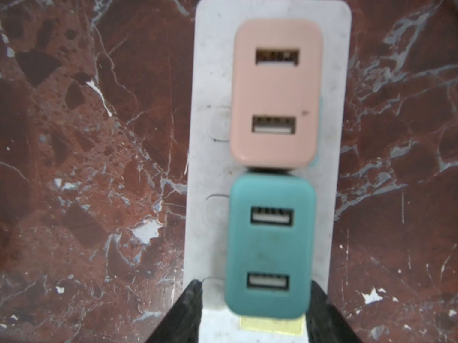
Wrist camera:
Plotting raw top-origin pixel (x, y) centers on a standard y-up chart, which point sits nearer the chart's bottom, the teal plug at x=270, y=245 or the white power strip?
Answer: The white power strip.
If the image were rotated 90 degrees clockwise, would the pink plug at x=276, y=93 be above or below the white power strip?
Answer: Below.
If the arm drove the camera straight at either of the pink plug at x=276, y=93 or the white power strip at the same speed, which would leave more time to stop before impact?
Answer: The white power strip.
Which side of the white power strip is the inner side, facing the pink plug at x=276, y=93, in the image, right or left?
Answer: Right.
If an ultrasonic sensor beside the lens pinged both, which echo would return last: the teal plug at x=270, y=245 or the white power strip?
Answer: The white power strip.
